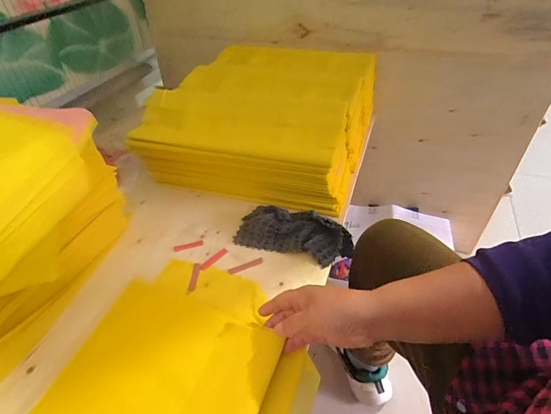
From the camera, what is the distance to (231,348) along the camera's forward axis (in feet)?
1.308

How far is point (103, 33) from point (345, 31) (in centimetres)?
58.7

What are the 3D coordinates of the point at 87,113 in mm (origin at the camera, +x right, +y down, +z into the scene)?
(-256, -126, 454)

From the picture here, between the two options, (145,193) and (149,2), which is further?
(149,2)

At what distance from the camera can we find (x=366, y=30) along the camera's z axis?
80.0 cm

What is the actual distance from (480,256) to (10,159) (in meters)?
0.520

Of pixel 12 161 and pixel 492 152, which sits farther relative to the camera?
pixel 492 152

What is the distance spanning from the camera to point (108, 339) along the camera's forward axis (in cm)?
41.4

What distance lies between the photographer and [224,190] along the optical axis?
0.620 m

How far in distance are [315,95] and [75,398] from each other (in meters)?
0.553

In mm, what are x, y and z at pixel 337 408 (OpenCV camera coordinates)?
(136, 440, 729)

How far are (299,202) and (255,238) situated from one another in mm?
107

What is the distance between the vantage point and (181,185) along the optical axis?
0.644 m

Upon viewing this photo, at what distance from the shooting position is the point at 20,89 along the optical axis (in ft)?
2.138

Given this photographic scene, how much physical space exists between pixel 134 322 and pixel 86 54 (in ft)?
2.176

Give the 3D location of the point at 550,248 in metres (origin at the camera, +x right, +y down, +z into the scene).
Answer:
(0.250, 0.037, 0.303)

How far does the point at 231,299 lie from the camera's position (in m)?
0.462

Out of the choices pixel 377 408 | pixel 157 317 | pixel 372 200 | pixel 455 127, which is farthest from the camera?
pixel 372 200

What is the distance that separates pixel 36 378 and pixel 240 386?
25.7cm

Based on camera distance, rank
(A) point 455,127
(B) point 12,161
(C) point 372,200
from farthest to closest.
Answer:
(C) point 372,200 → (A) point 455,127 → (B) point 12,161

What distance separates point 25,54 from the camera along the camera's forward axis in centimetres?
64.9

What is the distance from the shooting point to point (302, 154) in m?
0.501

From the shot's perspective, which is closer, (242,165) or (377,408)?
(242,165)
